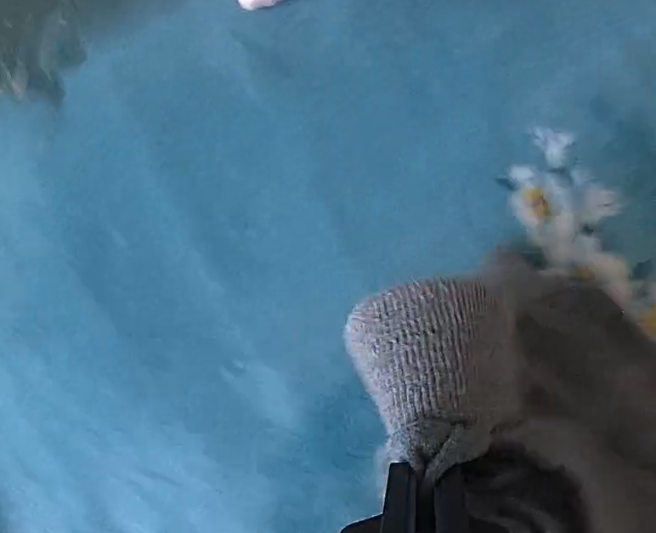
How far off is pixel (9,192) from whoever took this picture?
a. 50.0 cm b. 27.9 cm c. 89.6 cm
b. 27.9 cm
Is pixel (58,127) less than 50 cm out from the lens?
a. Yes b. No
a. Yes
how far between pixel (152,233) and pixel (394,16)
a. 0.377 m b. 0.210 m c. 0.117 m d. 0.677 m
b. 0.210 m
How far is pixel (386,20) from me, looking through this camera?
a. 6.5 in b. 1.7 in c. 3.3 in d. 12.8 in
d. 12.8 in
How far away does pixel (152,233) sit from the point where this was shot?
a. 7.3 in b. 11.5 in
b. 11.5 in
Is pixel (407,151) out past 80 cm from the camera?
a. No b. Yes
a. No
